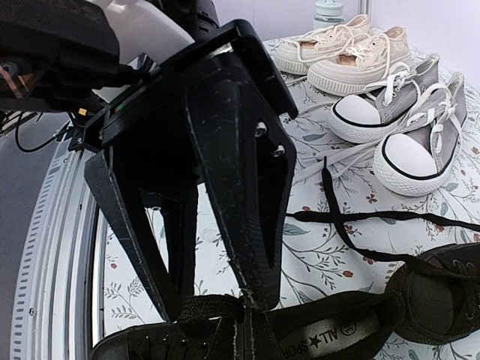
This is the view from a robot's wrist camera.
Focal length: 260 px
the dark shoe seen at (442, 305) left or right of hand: right
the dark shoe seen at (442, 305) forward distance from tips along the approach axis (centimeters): 1.7
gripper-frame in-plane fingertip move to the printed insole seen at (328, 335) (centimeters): right 6.6 and down 9.2
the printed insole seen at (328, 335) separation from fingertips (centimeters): 11.8
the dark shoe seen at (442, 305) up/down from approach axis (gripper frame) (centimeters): down 5.6
